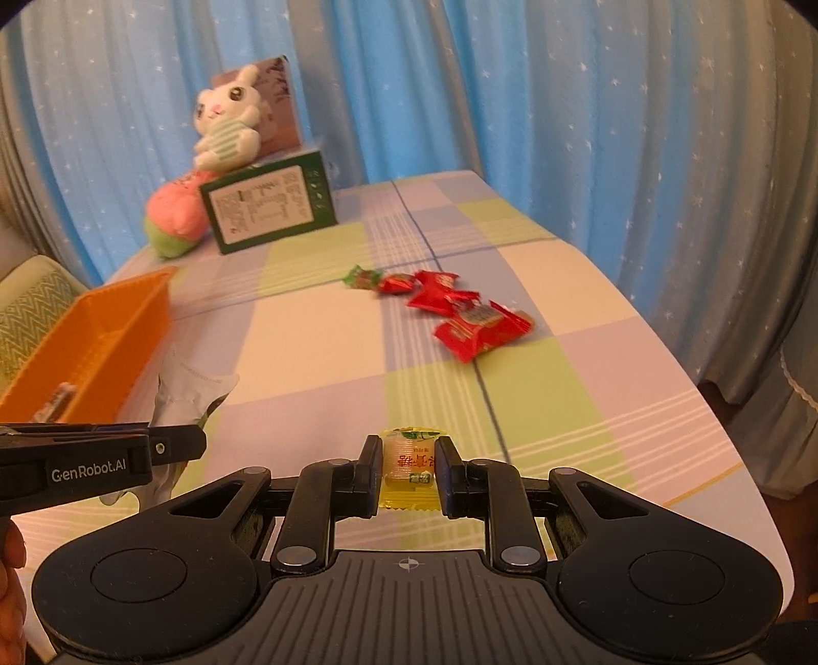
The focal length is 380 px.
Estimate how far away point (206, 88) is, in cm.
71.6
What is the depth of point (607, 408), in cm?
25.3
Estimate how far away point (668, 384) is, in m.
0.256
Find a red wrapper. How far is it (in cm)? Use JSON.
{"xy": [478, 329], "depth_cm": 29.7}
